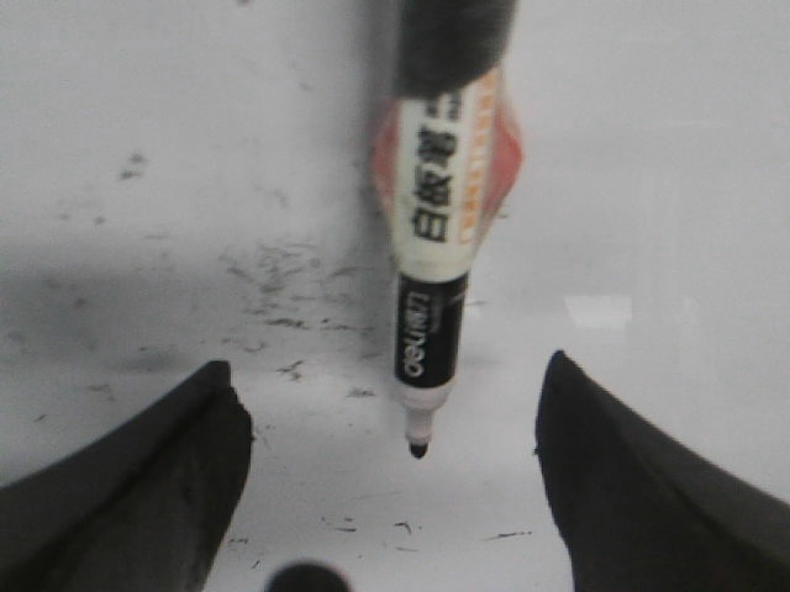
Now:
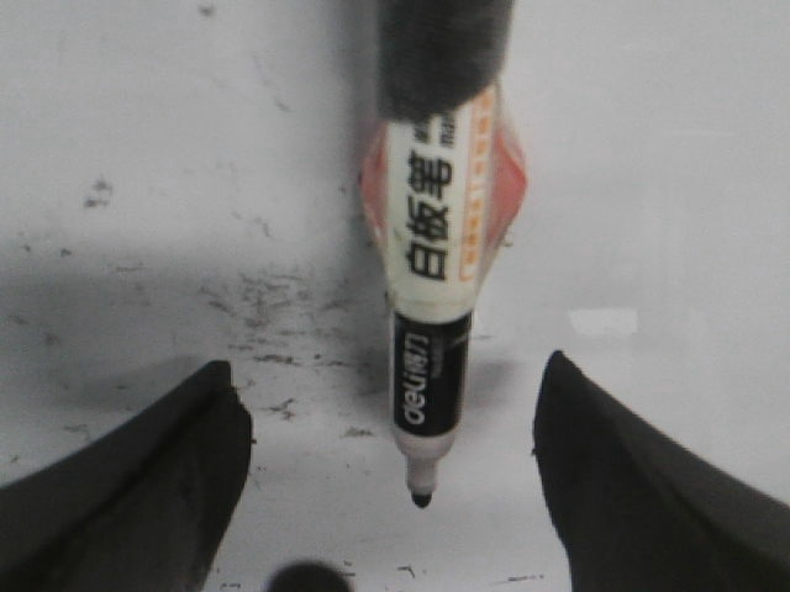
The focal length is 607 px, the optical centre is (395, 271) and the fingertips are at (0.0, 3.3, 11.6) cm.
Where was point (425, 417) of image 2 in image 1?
[423, 369]
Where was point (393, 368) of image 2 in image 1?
[395, 326]
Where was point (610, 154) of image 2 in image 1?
[604, 137]
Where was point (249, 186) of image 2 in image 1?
[270, 161]
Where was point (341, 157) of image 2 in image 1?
[355, 134]
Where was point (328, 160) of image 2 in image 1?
[344, 137]
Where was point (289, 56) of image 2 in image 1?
[313, 40]
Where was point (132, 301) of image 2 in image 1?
[158, 267]
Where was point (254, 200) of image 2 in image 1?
[274, 173]
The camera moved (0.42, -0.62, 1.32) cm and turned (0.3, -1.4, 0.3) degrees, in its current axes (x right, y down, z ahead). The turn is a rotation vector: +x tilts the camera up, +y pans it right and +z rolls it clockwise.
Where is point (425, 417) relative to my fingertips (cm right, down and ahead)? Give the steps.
Match in image 1: (423, 369)
Lens distortion: small
Corrected for the turn = (423, 369) rotated by (-0.3, 1.4, -0.3) degrees = (438, 372)
Shift in y = 372 - 417 = -45 px
Pixels from centre = 372 - 271 = 101 px
Depth = (focal length * move down - pixels from centre * move ahead) / shift = (607 * (-0.62) - 101 * 1.32) / (-45) = (-376.34 - 133.32) / (-45) = -509.66 / (-45) = 11.3 cm
Right of the camera = (x - centre x) * depth / focal length = (425 - 395) * 11.3 / 607 = 0.6 cm
Down from the camera = (y - centre y) * depth / focal length = (417 - 271) * 11.3 / 607 = 2.7 cm
From the fingertips = (right, down, depth) - fingertips = (0.6, 2.7, 11.3) - (0.0, 3.3, 11.6) = (0.6, -0.6, -0.3) cm
Would closing now pinch that exact spot? yes
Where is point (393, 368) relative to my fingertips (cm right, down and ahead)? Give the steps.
Match in image 1: (395, 326)
Lens distortion: small
Corrected for the turn = (395, 326) rotated by (-0.3, 1.4, -0.3) degrees = (410, 329)
Shift in y = 329 - 368 = -39 px
Pixels from centre = 329 - 271 = 58 px
Depth = (focal length * move down - pixels from centre * move ahead) / shift = (607 * (-0.62) - 58 * 1.32) / (-39) = (-376.34 - 76.56) / (-39) = -452.9 / (-39) = 11.6 cm
Right of the camera = (x - centre x) * depth / focal length = (393 - 395) * 11.6 / 607 = 0.0 cm
Down from the camera = (y - centre y) * depth / focal length = (368 - 271) * 11.6 / 607 = 1.9 cm
From the fingertips = (right, down, depth) - fingertips = (0.0, 1.9, 11.6) - (0.0, 3.3, 11.6) = (0.0, -1.4, 0.0) cm
Would closing now pinch that exact spot? maybe
